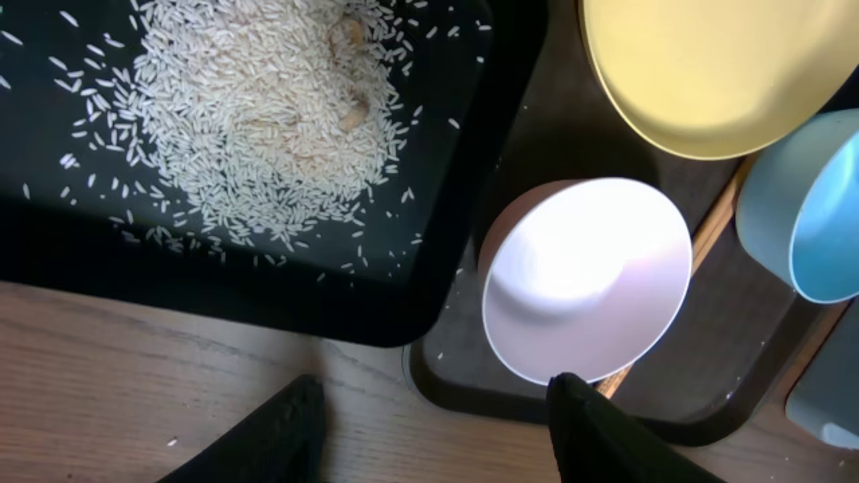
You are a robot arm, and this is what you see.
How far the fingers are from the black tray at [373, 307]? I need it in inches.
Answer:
6.2 inches, roughly.
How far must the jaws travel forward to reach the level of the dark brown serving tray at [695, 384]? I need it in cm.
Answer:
18.4 centimetres ahead.
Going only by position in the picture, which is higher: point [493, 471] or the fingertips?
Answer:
The fingertips are higher in the picture.
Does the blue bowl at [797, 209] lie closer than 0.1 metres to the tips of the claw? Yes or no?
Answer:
no
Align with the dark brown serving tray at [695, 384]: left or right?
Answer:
That's right.
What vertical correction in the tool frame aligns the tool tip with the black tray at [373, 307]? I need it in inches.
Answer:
The gripper's vertical error to the black tray at [373, 307], expressed in its own frame, is 2.8 inches down.
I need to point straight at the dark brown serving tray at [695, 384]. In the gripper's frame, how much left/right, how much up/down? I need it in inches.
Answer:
Move 8.1 inches to the right and 6.9 inches down.
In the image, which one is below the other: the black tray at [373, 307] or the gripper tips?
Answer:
In the image, the gripper tips are below the black tray at [373, 307].
